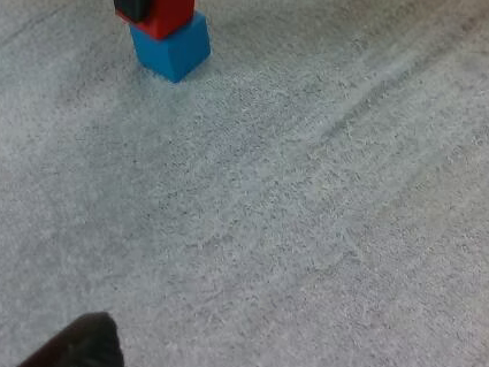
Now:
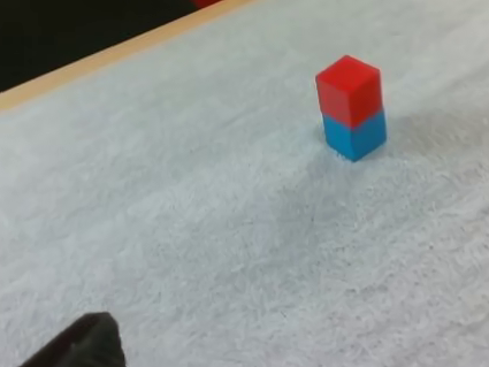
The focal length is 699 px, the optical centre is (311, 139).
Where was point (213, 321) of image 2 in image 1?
[25, 306]
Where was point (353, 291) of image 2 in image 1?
[194, 246]
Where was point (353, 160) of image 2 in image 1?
[174, 81]
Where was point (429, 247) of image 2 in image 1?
[274, 182]
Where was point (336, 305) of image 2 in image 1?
[176, 265]
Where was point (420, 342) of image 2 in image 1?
[276, 296]
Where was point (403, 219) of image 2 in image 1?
[241, 150]
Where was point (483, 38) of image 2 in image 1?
out of view
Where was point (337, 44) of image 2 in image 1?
out of view
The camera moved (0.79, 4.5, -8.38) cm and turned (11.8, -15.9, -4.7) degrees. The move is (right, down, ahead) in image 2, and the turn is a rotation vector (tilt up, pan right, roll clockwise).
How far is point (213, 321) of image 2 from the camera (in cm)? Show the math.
Match in image 1: (25, 306)
Lens distortion: small
With the camera's turn undone = (25, 306) rotated by (-11.8, 15.9, 4.7) degrees = (204, 433)
Shift in y = 433 - 321 = 112 px
Pixels from centre = 433 - 139 = 294 px
Depth = (focal length * move down - pixels from centre * move ahead) / shift = (699 * 4.5 - 294 * (-8.38)) / 112 = (3145.5 - (-2463.72)) / 112 = 5609.22 / 112 = 50.1 cm
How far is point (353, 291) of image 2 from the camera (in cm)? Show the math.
Match in image 1: (194, 246)
Lens distortion: small
With the camera's turn undone = (194, 246) rotated by (-11.8, 15.9, 4.7) degrees = (374, 397)
Shift in y = 397 - 291 = 106 px
Pixels from centre = 397 - 139 = 258 px
Depth = (focal length * move down - pixels from centre * move ahead) / shift = (699 * 4.5 - 258 * (-8.38)) / 106 = (3145.5 - (-2162.04)) / 106 = 5307.54 / 106 = 50.1 cm
